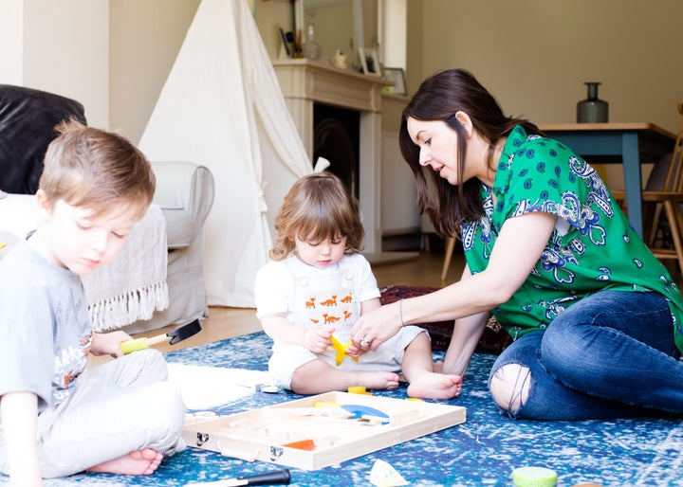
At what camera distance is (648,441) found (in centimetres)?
140

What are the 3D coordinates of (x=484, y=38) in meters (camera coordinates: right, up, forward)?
(1.08, 1.56, 6.60)

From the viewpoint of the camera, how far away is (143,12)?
3.65 meters

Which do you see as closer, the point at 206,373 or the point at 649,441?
the point at 649,441

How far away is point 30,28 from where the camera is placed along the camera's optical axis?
296cm

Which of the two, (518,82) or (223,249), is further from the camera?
(518,82)

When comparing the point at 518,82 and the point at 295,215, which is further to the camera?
the point at 518,82

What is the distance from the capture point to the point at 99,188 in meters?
1.06

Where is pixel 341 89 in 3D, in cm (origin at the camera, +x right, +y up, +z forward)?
(0, 90, 507)

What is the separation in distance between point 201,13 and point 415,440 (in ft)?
7.98

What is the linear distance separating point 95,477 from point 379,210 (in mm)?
4655

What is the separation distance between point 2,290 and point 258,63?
2464 millimetres

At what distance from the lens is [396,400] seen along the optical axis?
1.54 meters

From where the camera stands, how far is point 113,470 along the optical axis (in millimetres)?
1222

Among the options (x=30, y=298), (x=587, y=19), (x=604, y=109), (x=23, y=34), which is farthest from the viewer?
(x=587, y=19)

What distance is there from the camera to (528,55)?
6.48 metres

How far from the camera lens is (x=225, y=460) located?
1282 millimetres

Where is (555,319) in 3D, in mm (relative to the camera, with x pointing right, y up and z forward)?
(377, -135, 1530)

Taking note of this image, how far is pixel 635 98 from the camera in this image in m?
6.21

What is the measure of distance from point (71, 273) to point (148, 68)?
2.73m

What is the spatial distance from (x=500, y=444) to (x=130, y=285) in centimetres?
142

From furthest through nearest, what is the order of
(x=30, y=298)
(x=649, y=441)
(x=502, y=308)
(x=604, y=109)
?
(x=604, y=109)
(x=502, y=308)
(x=649, y=441)
(x=30, y=298)

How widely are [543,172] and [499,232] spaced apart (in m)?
0.15
